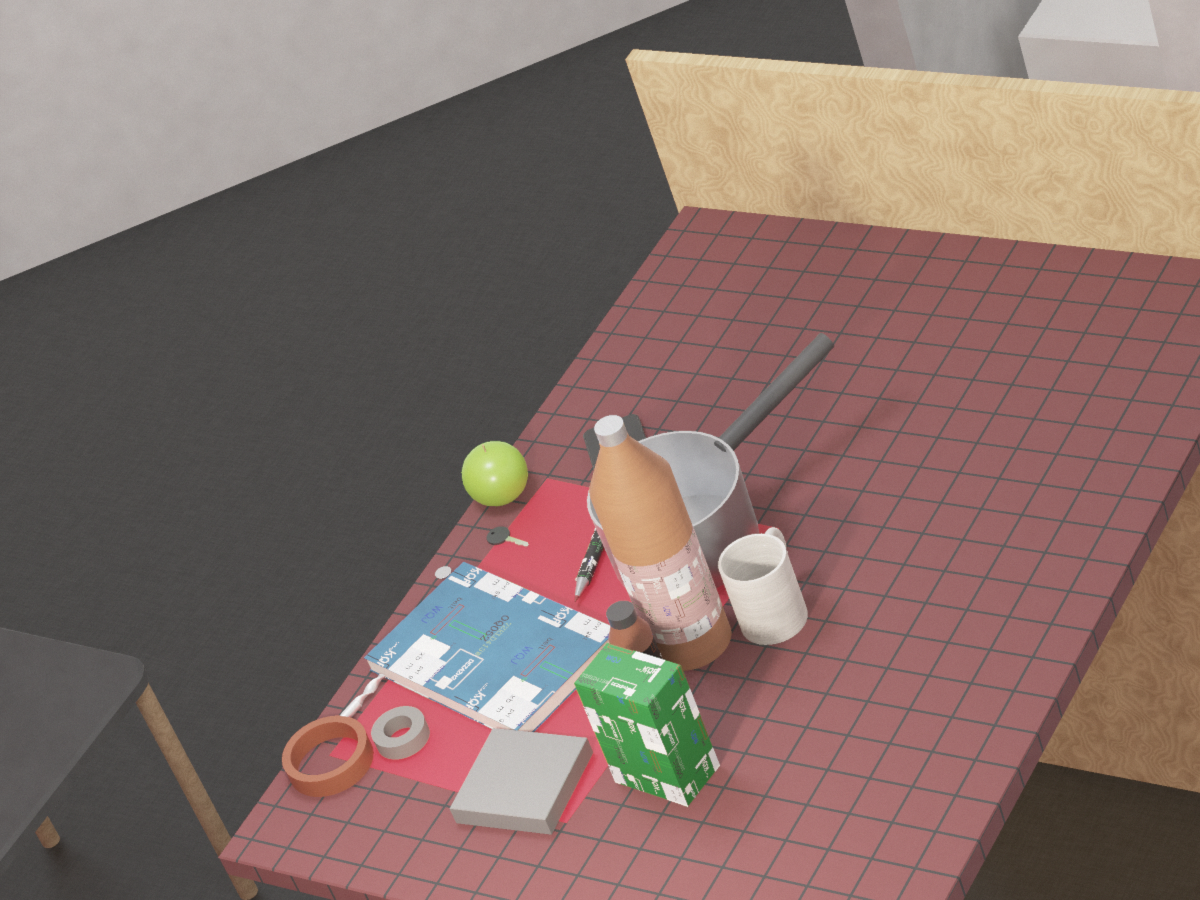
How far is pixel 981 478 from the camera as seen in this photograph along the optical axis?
369.9 cm

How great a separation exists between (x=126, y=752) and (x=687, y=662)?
184.2cm

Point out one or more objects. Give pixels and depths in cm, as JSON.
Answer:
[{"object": "box", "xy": [521, 781], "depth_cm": 352.1}, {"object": "marker", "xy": [588, 564], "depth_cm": 375.5}]

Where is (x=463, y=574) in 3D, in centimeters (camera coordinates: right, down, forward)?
(-15.1, 13.8, 379.7)

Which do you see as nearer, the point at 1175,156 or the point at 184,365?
the point at 1175,156

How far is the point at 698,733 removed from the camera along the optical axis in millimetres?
3447

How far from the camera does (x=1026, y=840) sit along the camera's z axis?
457.6cm

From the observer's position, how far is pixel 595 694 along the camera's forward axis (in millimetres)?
3413

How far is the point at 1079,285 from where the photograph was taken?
153.31 inches

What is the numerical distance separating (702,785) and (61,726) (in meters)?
1.400

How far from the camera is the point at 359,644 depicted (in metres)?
5.266

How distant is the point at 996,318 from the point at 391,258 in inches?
89.53

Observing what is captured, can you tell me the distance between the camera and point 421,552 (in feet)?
17.673

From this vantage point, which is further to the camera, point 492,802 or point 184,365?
point 184,365

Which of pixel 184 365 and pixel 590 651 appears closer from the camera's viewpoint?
pixel 590 651

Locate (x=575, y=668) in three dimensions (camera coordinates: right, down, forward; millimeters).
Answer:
(-26, 231, 3630)

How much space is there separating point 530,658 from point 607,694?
0.277 m

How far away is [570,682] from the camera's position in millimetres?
3629
